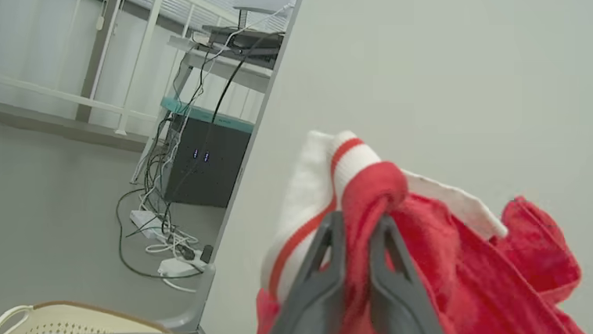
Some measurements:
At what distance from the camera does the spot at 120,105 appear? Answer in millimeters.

2415 millimeters

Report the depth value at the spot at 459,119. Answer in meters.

0.582 meters

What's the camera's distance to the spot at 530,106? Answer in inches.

19.6 inches

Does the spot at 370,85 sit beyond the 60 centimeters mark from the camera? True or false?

true

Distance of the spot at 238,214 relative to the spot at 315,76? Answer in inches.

16.3 inches

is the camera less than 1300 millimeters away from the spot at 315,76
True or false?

true

